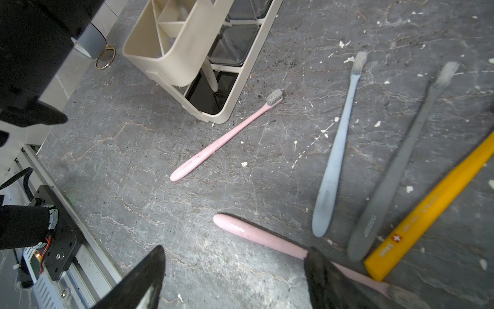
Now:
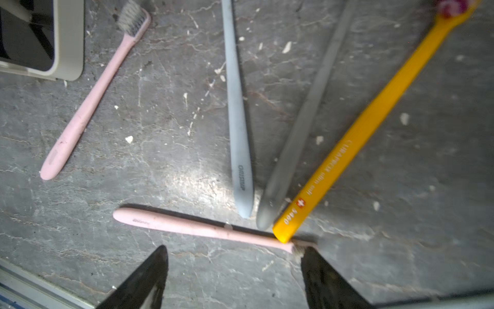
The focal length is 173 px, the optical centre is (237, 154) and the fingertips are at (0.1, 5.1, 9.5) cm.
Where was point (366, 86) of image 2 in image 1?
[448, 155]
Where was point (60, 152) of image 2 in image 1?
[194, 163]
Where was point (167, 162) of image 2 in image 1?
[269, 185]
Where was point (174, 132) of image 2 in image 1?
[281, 164]
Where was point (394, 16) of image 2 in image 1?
[463, 115]
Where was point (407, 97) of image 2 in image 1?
[489, 168]
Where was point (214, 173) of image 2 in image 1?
[309, 200]
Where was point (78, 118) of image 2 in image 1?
[216, 144]
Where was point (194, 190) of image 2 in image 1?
[288, 212]
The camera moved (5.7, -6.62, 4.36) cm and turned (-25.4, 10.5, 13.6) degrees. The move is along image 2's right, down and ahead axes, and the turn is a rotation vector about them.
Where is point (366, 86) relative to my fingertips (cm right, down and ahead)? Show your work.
Same point in image 1: (448, 155)
Lens distortion: small, but non-square pixels can throw off triangulation
Depth ≈ 10.9 cm
Right of the camera ≈ 8.1 cm
Down from the camera ≈ -4.0 cm
Offset = (right, down, depth) - fingertips = (8.1, -4.0, 10.9) - (0.1, 5.1, 9.5) = (8.0, -9.1, 1.4) cm
Is that point where the fingertips would close? no
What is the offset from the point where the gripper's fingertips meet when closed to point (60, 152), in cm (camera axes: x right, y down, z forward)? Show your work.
Same point in image 1: (194, 163)
Lens distortion: small
With the camera's turn undone = (194, 163) rotated by (25.4, -10.5, -13.6) degrees = (148, 97)
Disparity in x = 148 - 60 = 88 px
Pixels from centre = 148 - 237 = -89 px
Depth = (focal length · move right - pixels from centre · move ahead) / disparity = (173 · 5.7 - (-89) · 4.36) / 88 = (986.1 - (-388.04)) / 88 = 1374.14 / 88 = 15.6 cm
Right of the camera = (x - centre x) · depth / focal length = (60 - 237) · 15.6 / 173 = -16.0 cm
Down from the camera = (y - centre y) · depth / focal length = (152 - 154) · 15.6 / 173 = -0.2 cm
Offset = (right, down, depth) - fingertips = (-16.0, -0.2, 15.6) - (0.1, 5.1, 9.5) = (-16.1, -5.3, 6.1) cm
Is that point where the fingertips would close? no
